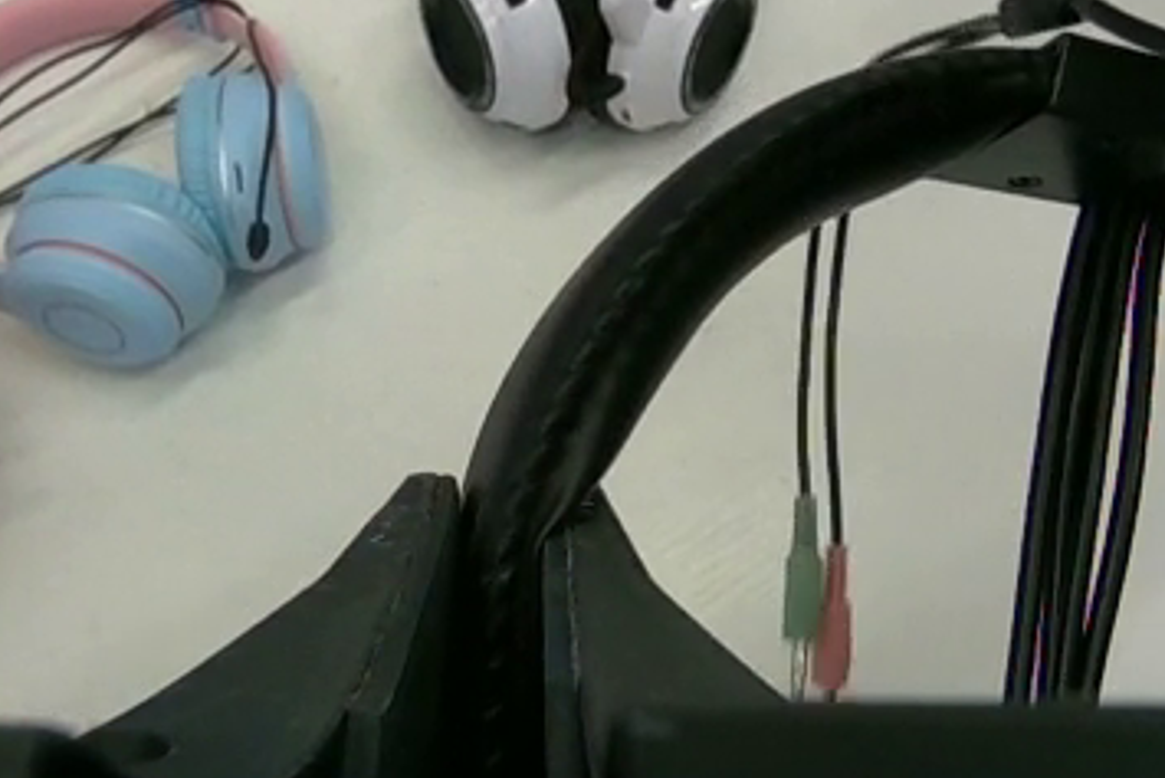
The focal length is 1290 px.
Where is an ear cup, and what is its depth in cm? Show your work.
Position in the image: (116, 251)
Endpoints: (16, 214), (210, 311)
Size in pixels = √((210 − 16)² + (311 − 214)²) = 217 px
Actual size ≈ 8.0 cm
Depth = focal length × actual size / size in pixels = 1290 × 8.0 / 217 = 47.6 cm
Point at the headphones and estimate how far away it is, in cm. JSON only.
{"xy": [546, 34], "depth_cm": 53.4}
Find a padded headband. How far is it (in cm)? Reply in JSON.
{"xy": [874, 132], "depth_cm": 13.3}
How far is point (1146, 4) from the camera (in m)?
0.683
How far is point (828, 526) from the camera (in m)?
0.525
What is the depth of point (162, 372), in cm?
53.1
